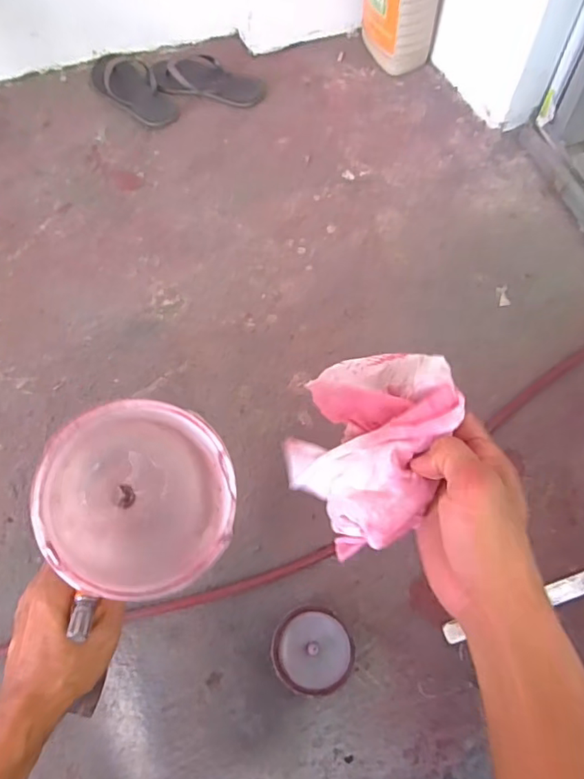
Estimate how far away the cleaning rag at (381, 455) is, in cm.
38.9
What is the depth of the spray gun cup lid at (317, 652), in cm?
67.8
